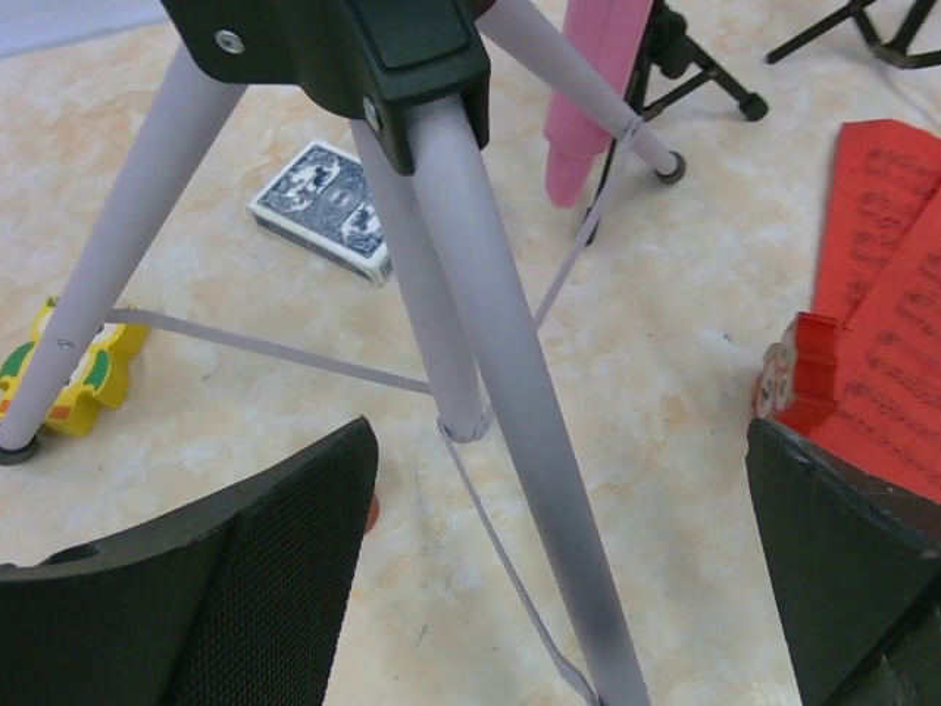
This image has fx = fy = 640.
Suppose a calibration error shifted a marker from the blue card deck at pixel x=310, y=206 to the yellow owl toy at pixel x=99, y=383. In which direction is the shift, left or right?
left
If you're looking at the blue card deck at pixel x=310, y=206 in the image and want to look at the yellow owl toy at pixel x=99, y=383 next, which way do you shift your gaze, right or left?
left
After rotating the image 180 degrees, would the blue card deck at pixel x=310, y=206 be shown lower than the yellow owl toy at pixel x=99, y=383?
yes
